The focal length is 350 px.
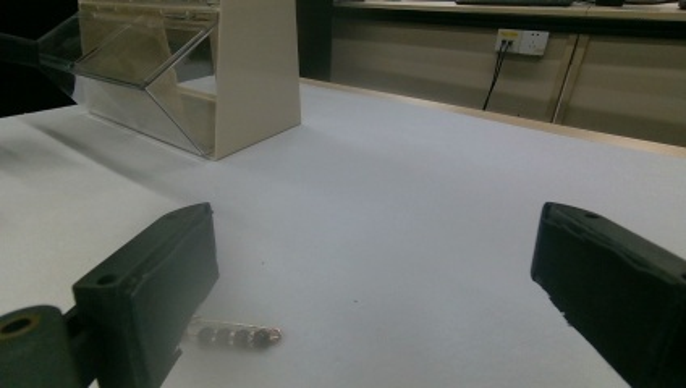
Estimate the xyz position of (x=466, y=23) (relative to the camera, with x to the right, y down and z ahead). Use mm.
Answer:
(483, -661, 1358)

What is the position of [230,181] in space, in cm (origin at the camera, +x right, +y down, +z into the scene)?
(-9.4, -1.0, 29.7)

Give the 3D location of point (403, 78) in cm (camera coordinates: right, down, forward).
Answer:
(28.4, -53.4, 162.9)

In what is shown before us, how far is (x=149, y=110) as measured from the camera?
30.8 cm

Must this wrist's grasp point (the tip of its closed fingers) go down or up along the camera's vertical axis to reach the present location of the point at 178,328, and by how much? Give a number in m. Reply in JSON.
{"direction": "down", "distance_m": 0.022}

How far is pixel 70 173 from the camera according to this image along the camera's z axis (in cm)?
31.0

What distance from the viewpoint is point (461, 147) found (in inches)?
14.17

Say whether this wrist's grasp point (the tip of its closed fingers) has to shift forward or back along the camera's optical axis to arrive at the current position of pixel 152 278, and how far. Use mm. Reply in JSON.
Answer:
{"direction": "back", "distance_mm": 49}

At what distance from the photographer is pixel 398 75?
5.362 ft

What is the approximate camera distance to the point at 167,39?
309 mm

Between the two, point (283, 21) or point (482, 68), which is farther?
point (482, 68)

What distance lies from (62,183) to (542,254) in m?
0.355

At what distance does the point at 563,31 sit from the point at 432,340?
1456mm

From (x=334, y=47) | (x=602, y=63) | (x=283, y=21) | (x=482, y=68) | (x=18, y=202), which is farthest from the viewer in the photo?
(x=334, y=47)

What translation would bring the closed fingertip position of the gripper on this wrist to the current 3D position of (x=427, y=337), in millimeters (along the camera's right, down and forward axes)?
(31, 61, 51)

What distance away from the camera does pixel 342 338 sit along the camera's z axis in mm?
163

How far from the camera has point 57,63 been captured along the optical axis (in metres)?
0.342

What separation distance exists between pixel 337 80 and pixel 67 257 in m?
1.746

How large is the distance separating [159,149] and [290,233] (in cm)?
20.5

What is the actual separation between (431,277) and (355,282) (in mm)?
43

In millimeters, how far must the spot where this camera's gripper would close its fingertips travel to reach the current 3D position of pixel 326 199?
162

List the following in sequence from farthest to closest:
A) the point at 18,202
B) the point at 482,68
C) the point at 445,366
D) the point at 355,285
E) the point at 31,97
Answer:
the point at 482,68 > the point at 31,97 > the point at 18,202 > the point at 355,285 > the point at 445,366

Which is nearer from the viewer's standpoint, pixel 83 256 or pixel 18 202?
pixel 83 256

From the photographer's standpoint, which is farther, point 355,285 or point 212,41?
point 212,41

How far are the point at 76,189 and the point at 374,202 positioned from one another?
0.792 ft

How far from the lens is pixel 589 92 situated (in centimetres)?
128.0

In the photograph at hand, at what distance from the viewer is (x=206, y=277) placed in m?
0.085
